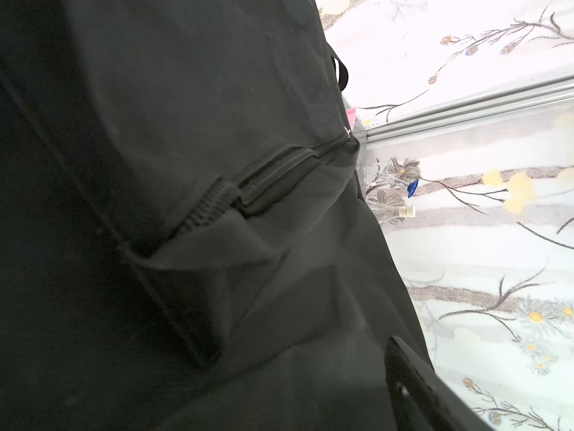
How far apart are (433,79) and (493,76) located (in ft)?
0.38

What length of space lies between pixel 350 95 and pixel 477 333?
23.33 inches

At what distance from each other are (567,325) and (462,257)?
0.633 ft

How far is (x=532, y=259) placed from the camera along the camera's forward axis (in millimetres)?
509

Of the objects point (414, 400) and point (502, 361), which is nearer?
point (414, 400)

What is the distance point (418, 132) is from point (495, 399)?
60.6 centimetres

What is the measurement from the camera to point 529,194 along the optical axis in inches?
20.76

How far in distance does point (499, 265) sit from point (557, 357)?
0.568 ft

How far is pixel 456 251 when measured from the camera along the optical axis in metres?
0.59

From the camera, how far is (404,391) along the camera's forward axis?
0.08m

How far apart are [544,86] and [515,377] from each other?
0.58 meters

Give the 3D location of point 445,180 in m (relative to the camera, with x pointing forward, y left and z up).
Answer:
(0.624, -0.407, 0.085)

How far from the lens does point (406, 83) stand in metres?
0.56

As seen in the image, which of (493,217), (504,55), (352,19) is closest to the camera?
(352,19)

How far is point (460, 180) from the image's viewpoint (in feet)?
1.99

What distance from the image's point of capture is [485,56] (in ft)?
1.57

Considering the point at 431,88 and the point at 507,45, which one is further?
the point at 431,88

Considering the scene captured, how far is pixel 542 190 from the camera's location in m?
0.52

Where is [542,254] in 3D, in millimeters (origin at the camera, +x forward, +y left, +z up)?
(501, -526, -75)

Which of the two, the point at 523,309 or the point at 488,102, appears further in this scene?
the point at 488,102

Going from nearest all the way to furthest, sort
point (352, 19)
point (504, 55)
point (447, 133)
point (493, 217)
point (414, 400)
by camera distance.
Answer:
point (414, 400) → point (352, 19) → point (504, 55) → point (493, 217) → point (447, 133)

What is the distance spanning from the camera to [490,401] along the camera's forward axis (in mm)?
517

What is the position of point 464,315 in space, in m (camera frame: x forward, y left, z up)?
(0.561, -0.408, -0.214)
